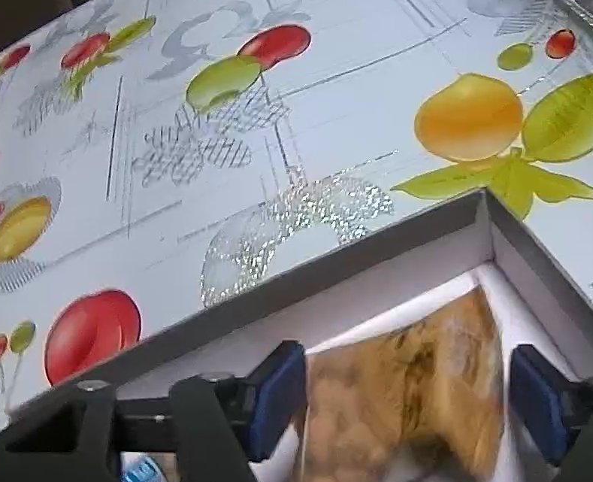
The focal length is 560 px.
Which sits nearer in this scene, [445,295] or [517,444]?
[517,444]

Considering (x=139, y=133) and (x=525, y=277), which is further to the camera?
(x=139, y=133)

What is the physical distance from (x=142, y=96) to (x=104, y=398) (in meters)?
0.325

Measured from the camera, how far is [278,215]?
258 mm

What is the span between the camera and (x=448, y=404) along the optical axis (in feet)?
0.412

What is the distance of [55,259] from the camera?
300mm

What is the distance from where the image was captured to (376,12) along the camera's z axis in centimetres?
34.7

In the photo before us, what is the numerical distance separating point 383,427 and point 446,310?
0.108 ft

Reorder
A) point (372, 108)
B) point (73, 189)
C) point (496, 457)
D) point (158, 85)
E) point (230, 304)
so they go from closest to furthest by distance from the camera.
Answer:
point (496, 457), point (230, 304), point (372, 108), point (73, 189), point (158, 85)

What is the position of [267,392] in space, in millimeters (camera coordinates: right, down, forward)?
(-6, 30, 108)

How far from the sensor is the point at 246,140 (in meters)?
0.301

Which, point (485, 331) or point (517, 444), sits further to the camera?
point (517, 444)

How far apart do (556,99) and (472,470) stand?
0.600ft

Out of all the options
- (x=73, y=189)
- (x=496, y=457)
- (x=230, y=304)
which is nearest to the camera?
(x=496, y=457)

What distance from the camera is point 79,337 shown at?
25.7cm

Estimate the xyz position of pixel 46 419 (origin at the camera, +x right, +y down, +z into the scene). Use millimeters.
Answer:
(-42, 29, 82)

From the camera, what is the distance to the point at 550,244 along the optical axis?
0.643ft

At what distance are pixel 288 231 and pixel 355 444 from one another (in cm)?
13.0

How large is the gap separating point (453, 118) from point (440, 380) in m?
0.164

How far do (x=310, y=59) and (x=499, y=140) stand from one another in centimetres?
14.4

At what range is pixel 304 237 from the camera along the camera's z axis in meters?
0.243

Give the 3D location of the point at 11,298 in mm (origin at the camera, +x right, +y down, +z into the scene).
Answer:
(-167, 34, 295)

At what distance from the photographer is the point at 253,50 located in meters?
0.365
